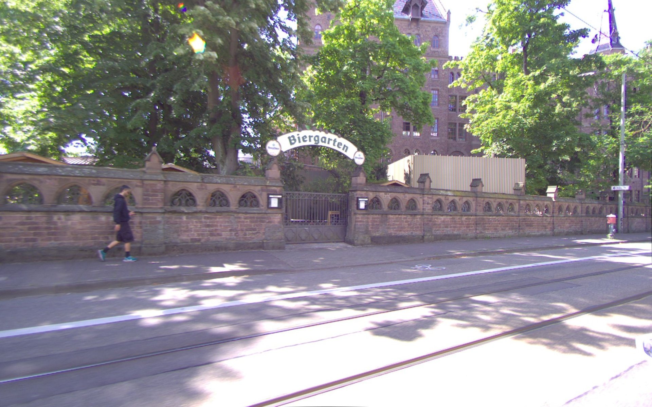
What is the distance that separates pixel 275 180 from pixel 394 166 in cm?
1366

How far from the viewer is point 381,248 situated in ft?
38.8

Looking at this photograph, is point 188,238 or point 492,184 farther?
point 492,184

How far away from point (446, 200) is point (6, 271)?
14910mm

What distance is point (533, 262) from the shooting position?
9534 millimetres

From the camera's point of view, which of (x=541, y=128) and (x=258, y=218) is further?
(x=541, y=128)

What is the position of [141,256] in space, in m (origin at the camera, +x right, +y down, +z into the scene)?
(-4.82, 1.27, 8.63)

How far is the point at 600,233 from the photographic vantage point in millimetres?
20089

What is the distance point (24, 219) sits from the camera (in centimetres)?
790

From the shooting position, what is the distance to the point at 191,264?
8.03 metres

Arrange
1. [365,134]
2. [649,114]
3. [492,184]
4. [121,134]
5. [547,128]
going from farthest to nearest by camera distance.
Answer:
[649,114]
[547,128]
[492,184]
[365,134]
[121,134]

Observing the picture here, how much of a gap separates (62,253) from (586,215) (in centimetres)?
2746

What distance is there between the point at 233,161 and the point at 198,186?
10.6 ft

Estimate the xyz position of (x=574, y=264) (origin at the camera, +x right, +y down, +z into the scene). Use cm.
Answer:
(679, 154, 922)

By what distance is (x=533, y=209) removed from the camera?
62.7ft

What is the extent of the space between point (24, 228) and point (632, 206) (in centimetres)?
3626

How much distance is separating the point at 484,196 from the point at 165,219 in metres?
14.3

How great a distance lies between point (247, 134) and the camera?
1388 centimetres

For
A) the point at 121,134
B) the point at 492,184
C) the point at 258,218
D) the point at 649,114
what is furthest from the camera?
the point at 649,114

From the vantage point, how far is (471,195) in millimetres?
16144

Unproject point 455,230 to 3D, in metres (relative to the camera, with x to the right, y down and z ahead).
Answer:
(5.95, 1.10, 15.67)

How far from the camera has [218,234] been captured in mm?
10173

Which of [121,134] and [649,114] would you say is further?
[649,114]
